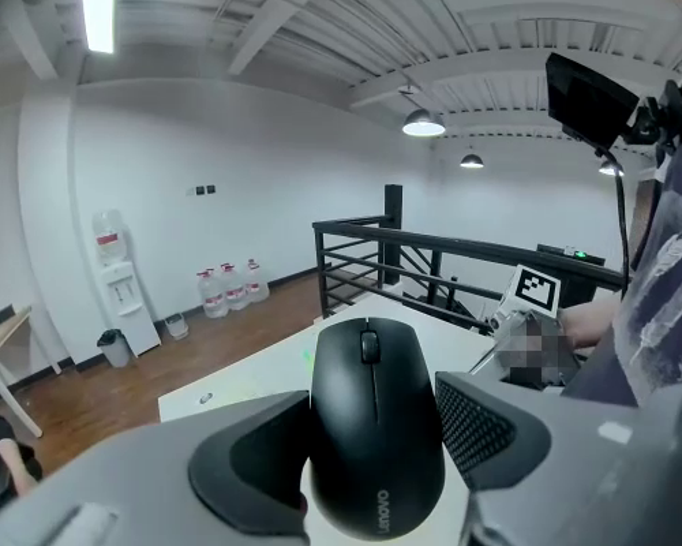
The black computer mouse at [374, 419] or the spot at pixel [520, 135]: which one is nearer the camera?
The black computer mouse at [374, 419], it seems.
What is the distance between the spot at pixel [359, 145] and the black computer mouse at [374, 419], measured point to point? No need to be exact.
That's roughly 4.0 meters.
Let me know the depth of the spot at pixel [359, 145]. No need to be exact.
It's about 3.3 meters away.
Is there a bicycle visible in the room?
No, there is not.
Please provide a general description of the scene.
A gripper with dark pads is positioned around a black Lenovo computer mouse above a white table. Behind it is a white-walled room with a wooden floor, a black railing, a water dispenser and several large water bottles. Lamps hang from the ceiling, and part of a person is visible on the right.
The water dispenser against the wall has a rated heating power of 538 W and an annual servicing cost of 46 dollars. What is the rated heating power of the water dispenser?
The rated heating power of the water dispenser is 538 W.
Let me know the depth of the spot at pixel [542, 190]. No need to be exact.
3.1 meters.
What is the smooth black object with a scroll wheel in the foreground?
A computer mouse.
